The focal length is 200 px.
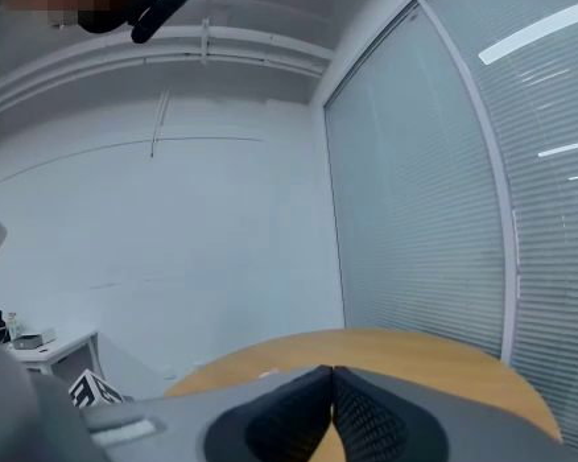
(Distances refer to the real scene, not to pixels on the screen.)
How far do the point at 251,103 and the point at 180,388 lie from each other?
7.130ft

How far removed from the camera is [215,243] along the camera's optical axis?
4.949 ft

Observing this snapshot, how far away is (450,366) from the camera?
0.35 metres

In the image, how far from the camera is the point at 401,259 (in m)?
0.84

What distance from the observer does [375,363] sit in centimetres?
47.9

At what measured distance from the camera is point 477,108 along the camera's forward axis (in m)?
0.47

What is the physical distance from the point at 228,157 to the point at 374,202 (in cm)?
123.7

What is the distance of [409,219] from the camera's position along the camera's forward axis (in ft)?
2.65

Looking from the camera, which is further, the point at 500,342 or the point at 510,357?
the point at 500,342

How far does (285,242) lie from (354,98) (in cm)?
118.3

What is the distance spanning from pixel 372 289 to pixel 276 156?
1.37 metres

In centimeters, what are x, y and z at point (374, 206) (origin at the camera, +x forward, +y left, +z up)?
(105.8, -47.2, 15.0)

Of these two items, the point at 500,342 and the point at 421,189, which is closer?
the point at 500,342

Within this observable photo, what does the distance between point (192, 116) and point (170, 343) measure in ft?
6.07

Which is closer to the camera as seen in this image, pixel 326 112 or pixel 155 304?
pixel 155 304

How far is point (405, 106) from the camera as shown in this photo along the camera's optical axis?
81.8 cm

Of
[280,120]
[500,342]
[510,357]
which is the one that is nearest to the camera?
[510,357]

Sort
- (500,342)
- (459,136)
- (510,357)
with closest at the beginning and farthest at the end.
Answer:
(510,357) → (500,342) → (459,136)

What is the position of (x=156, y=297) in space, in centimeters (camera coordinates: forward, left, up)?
(133.1, 99.5, -44.2)

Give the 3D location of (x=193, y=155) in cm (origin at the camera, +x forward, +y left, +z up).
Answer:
(161.4, 79.1, 63.0)

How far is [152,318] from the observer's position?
4.233 feet

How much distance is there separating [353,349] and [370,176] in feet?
3.07

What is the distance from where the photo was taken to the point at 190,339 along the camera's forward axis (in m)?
1.31
